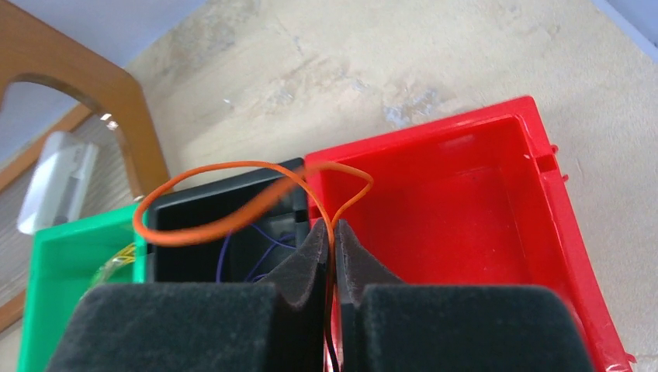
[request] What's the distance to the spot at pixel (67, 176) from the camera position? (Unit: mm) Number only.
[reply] 333
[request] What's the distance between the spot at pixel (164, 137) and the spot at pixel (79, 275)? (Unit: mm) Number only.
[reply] 152
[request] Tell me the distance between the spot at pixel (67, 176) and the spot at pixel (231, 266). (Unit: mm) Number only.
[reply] 203
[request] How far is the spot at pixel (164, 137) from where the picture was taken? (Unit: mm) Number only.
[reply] 355
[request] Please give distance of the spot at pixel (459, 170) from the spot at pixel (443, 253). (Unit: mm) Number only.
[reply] 56
